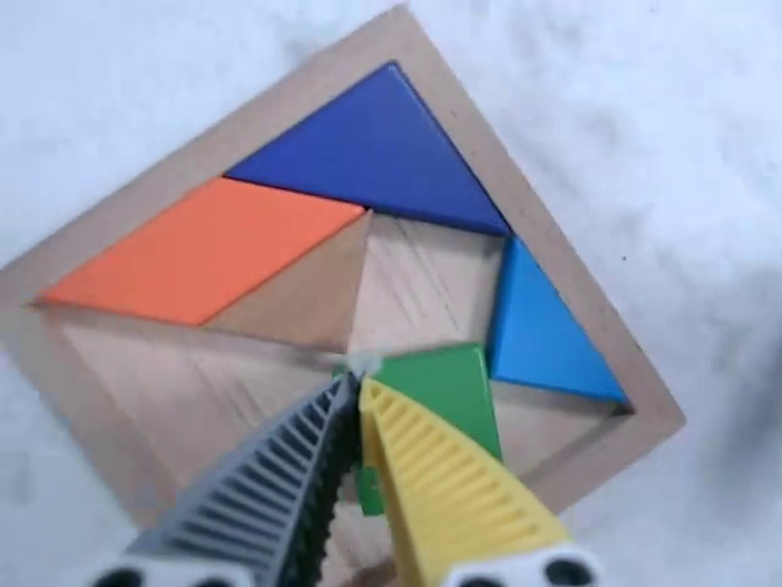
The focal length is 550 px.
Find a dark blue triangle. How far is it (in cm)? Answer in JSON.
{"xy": [373, 149], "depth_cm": 12.7}
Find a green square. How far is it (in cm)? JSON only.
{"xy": [446, 378], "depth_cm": 13.0}
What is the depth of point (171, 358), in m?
0.134
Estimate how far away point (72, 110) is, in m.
0.139
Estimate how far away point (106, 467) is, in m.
0.130
